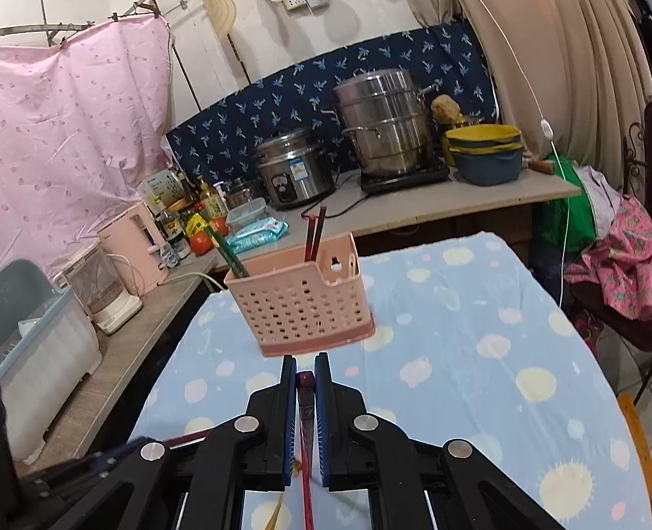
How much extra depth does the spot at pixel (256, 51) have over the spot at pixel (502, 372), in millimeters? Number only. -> 801
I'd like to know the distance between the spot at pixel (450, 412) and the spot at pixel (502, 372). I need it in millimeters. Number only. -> 86
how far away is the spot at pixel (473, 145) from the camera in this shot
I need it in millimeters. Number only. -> 695
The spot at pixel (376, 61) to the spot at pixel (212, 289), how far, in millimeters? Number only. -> 1044
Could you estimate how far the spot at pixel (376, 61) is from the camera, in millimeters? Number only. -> 999
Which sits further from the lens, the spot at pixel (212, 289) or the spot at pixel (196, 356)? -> spot at pixel (212, 289)
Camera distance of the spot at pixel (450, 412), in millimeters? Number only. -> 292
